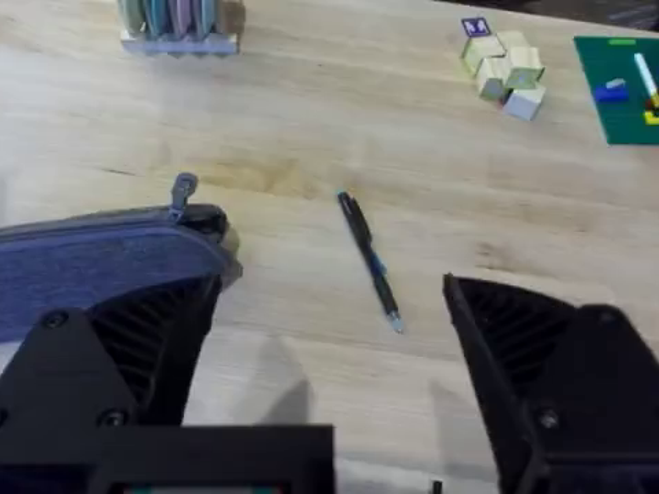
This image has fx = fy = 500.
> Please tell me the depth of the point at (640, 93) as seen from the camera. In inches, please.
Approx. 22.6 in
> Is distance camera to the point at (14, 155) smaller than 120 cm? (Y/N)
Y
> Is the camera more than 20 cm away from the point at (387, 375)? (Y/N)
Y
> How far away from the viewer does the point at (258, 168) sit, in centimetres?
Approx. 50.5 cm
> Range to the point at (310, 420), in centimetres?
Approx. 40.5 cm
